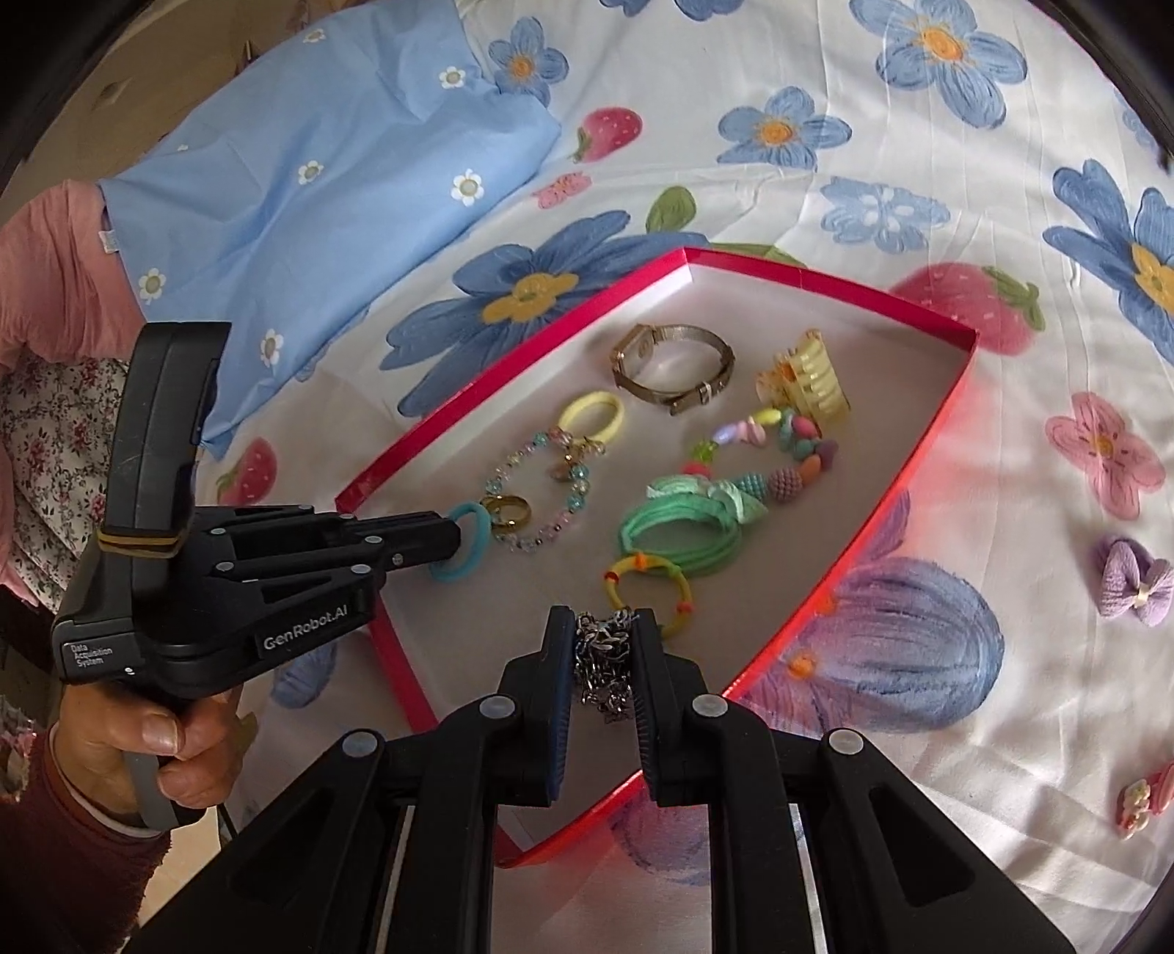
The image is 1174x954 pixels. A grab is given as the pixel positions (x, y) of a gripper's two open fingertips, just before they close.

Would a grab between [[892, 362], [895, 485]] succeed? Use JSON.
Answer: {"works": false, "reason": "misses"}

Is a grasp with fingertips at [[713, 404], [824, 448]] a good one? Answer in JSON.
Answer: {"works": false, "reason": "misses"}

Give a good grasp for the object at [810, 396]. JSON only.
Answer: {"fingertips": [[775, 440], [839, 364]]}

